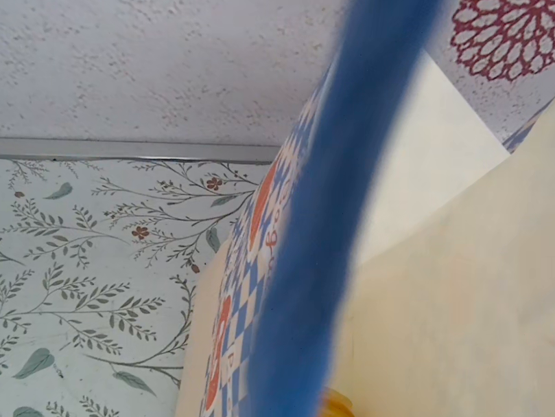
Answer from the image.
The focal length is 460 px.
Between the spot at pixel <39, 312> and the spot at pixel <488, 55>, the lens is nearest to the spot at pixel <39, 312>.
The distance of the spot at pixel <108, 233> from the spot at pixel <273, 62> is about twenty-three centimetres.
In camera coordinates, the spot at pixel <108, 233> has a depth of forty-six centimetres.
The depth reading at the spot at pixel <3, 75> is forty-nine centimetres.
